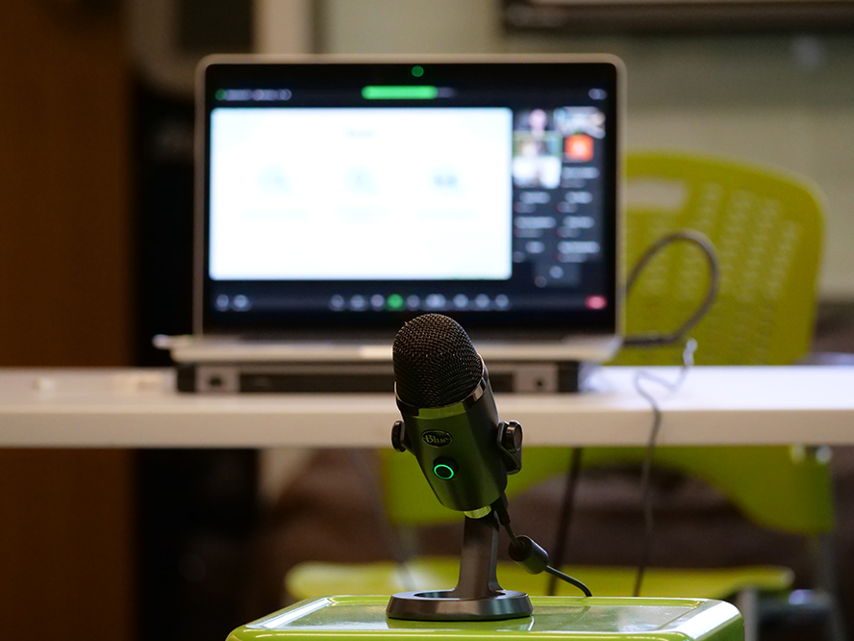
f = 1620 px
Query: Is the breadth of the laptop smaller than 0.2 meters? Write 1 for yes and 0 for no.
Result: 0
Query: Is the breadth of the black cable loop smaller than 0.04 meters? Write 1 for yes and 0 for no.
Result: 0
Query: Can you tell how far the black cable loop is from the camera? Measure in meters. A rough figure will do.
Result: 1.5 meters
